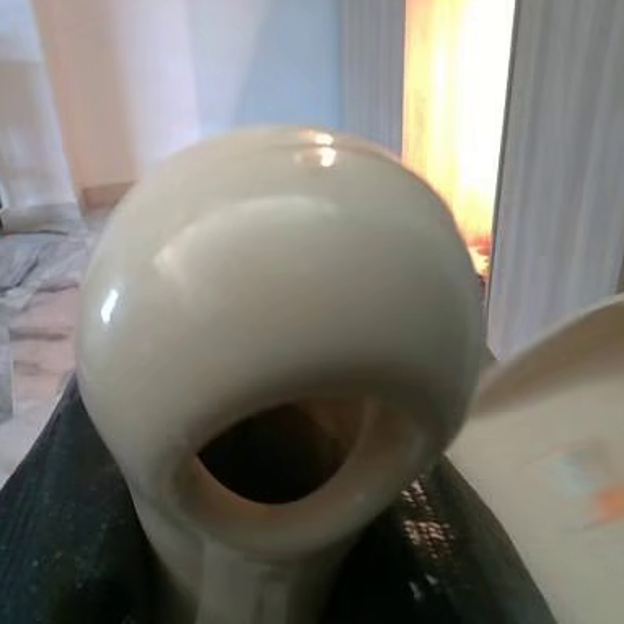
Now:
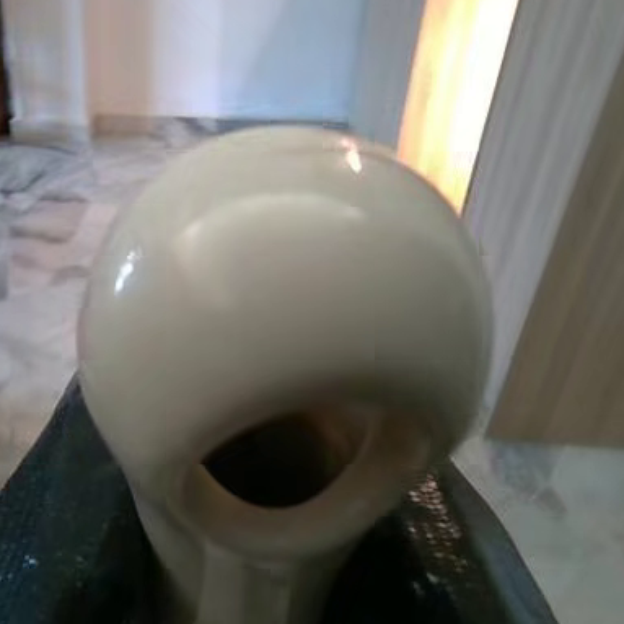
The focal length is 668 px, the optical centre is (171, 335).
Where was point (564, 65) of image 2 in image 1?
[585, 86]
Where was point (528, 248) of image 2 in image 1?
[581, 294]
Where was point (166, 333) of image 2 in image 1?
moved
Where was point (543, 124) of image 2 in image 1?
[571, 153]
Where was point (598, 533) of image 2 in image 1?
out of view
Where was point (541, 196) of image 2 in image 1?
[586, 234]
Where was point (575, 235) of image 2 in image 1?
out of view
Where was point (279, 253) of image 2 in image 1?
moved
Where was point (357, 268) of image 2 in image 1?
moved
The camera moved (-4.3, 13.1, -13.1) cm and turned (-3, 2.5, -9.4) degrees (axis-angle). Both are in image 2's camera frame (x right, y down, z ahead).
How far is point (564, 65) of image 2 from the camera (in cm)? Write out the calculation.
In image 1: (585, 86)
Lens distortion: small
With the camera's turn undone = (585, 86) rotated by (3, -2.5, 9.4) degrees = (590, 122)
Parallax in y = 122 - 65 = 57 px
Pixels from centre = 122 - 335 = -213 px
Depth = (focal length · move down - pixels from centre · move ahead) / parallax = (668 · 13.1 - (-213) · (-13.1)) / 57 = (8750.8 - 2790.3) / 57 = 5960.5 / 57 = 104.6 cm
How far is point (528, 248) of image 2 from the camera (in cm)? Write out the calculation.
In image 1: (581, 294)
Lens distortion: small
With the camera's turn undone = (581, 294) rotated by (3, -2.5, 9.4) degrees = (547, 324)
Parallax in y = 324 - 248 = 76 px
Pixels from centre = 324 - 335 = -11 px
Depth = (focal length · move down - pixels from centre · move ahead) / parallax = (668 · 13.1 - (-11) · (-13.1)) / 76 = (8750.8 - 144.1) / 76 = 8606.7 / 76 = 113.2 cm
